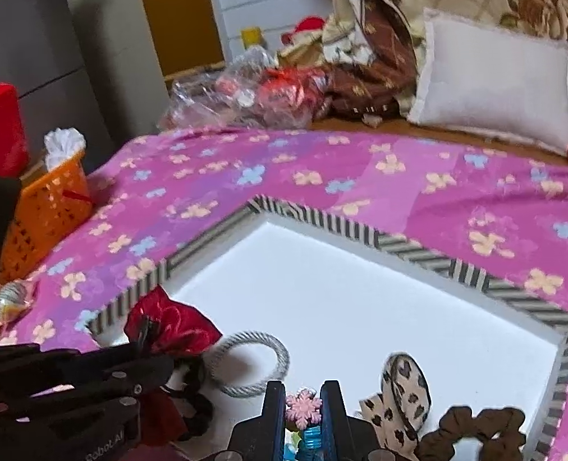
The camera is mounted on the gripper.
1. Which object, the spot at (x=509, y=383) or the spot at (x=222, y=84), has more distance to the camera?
The spot at (x=222, y=84)
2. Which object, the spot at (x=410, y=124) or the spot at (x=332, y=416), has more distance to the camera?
The spot at (x=410, y=124)
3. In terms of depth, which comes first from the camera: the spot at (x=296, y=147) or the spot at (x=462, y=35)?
The spot at (x=296, y=147)
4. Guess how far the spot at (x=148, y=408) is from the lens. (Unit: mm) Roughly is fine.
Approx. 153 mm
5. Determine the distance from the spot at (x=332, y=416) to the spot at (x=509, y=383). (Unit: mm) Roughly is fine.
Approx. 174 mm
